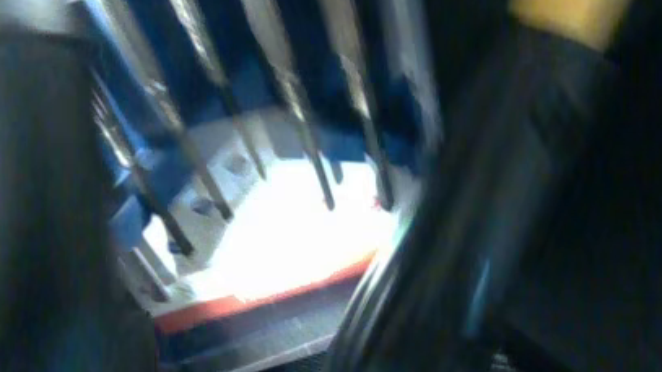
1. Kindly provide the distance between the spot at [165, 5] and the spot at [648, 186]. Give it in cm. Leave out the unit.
9.5
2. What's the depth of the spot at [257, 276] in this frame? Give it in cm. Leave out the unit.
11.0
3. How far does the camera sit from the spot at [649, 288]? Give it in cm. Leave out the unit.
9.5
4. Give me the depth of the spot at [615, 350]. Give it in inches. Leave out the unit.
3.7
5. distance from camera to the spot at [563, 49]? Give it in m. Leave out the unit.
0.076
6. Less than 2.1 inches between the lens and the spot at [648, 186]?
no
